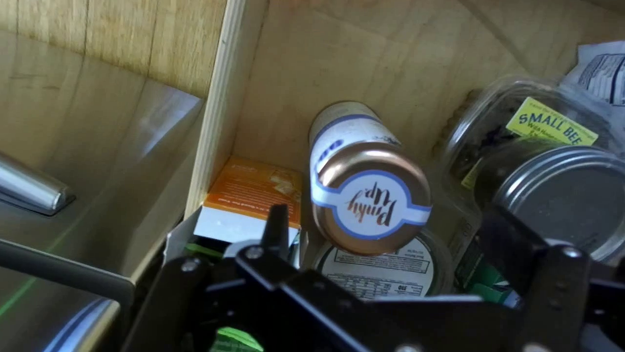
camera depth of the white jar at pixel 367,176 = 18.6 cm
camera depth of the metal-lidded jar at pixel 569,195 = 21.2 cm
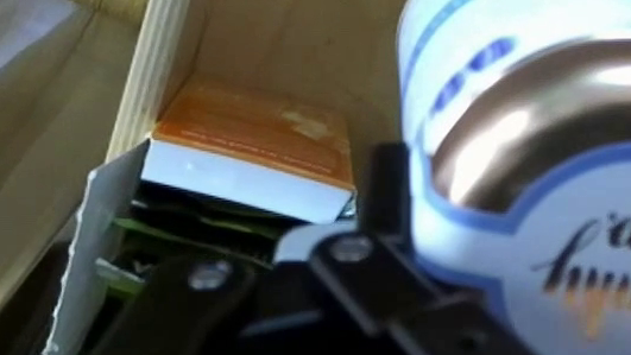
camera depth of the surface at 576,319 = 12.6 cm
camera depth of the surface at 187,87 = 34.4 cm
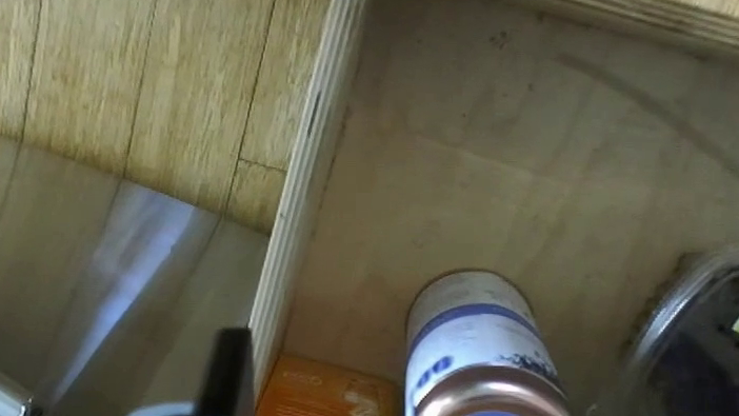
camera depth of the wooden drawer wall at pixel 311,153 = 31.8 cm
camera depth of the surface at 208,261 = 77.8 cm
